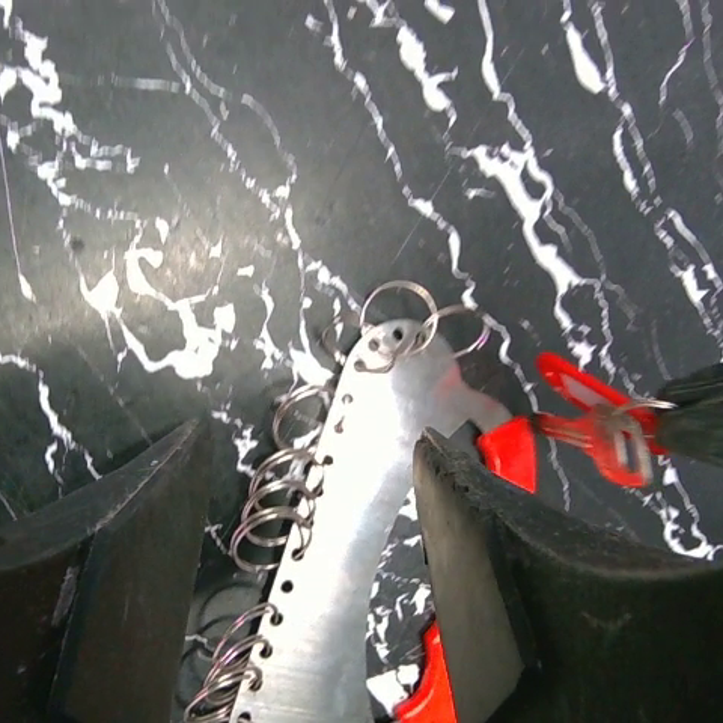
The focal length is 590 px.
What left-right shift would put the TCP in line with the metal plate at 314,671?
Right by 1 mm

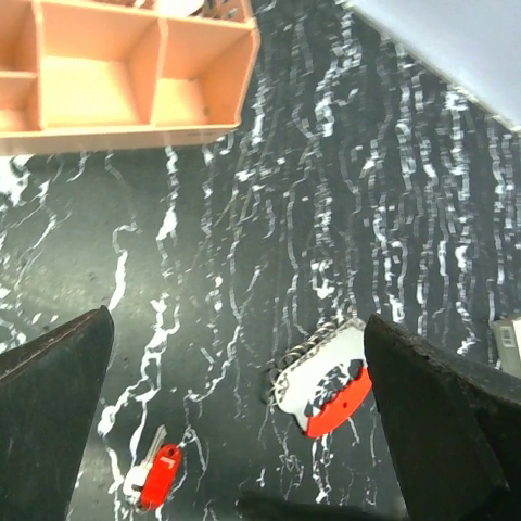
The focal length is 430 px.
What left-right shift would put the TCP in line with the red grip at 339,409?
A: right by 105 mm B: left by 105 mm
A: right by 105 mm

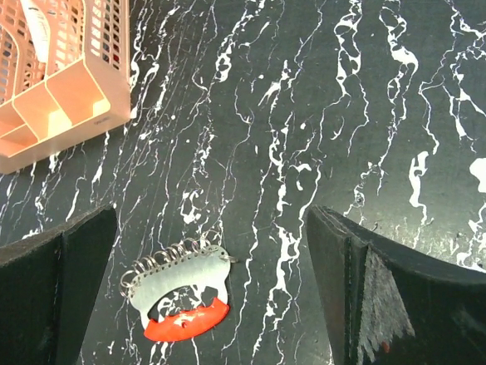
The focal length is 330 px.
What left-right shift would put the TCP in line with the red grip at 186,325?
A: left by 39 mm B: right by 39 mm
A: left by 39 mm

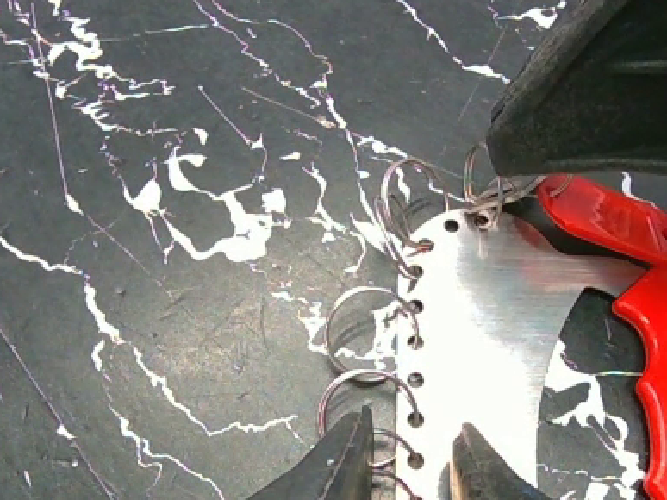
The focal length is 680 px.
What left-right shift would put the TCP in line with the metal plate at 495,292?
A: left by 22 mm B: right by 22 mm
B: right by 22 mm

